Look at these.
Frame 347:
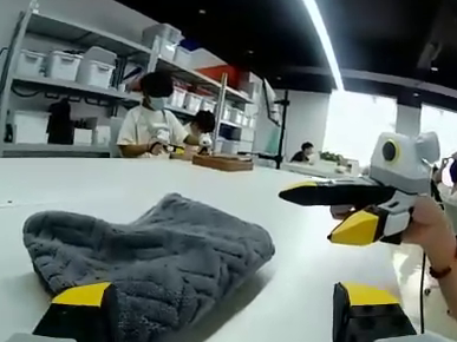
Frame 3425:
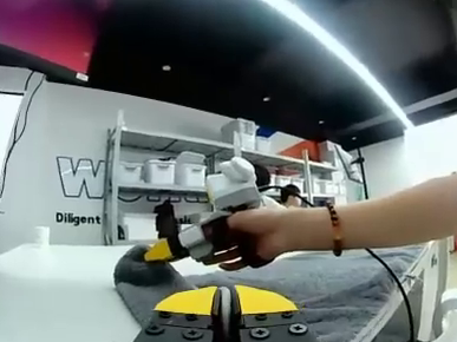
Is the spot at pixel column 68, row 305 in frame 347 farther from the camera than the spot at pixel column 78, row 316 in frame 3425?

No

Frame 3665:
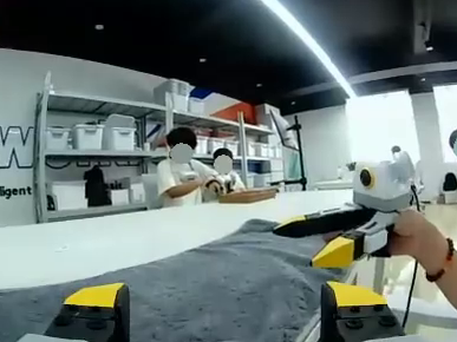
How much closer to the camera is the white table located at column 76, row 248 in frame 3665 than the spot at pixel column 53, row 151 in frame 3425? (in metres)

1.79 m

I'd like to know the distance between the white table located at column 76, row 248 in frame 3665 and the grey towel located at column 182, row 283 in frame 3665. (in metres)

0.38 m

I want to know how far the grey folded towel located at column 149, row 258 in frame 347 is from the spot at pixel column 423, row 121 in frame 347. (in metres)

6.40 m

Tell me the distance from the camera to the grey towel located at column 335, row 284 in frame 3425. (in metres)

0.29 m

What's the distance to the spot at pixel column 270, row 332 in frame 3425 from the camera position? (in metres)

0.07 m

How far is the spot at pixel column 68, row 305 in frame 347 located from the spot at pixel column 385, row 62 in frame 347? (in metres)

5.13 m

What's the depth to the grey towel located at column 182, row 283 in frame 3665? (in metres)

0.31 m

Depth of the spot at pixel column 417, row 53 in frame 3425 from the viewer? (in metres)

2.51 m

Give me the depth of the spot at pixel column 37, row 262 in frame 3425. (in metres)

0.44 m

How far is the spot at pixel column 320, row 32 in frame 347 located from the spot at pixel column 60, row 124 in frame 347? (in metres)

3.22 m

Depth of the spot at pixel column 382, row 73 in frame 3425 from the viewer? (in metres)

3.04 m

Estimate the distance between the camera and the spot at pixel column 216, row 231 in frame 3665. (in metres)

0.69 m

